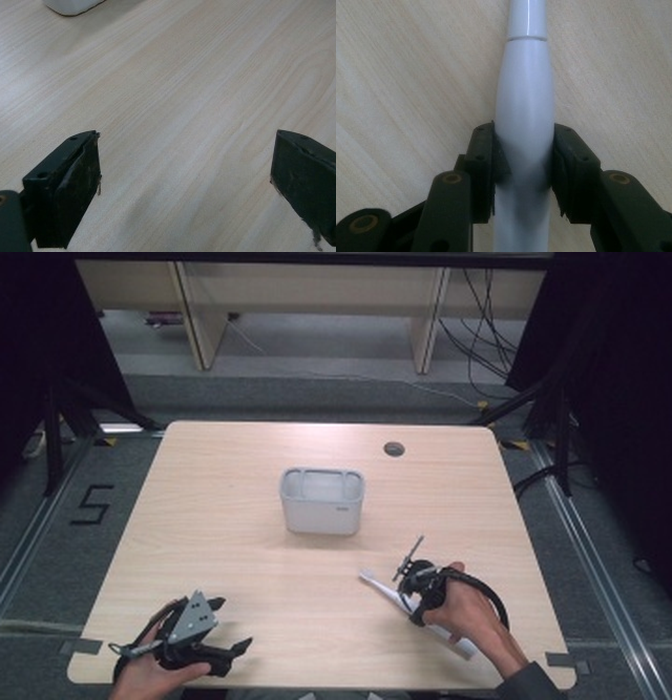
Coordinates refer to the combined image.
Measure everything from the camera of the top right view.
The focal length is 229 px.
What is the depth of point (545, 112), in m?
0.083
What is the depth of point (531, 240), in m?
0.090
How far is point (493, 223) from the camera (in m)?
0.118
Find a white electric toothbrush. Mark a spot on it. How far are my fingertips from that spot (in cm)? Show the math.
Where the fingertips would meet: at (518, 139), depth ≈ 11.2 cm
White electric toothbrush: at (525, 110), depth ≈ 8.1 cm
Forward = object depth - fingertip depth = 8.1 - 11.2 = -3.1 cm
Right of the fingertips ≈ 0.0 cm
Down from the fingertips ≈ -1.2 cm
Straight-line distance = √(forward² + right² + down²) = √((-3.1)² + 0.0² + (-1.2)²) = 3.3 cm
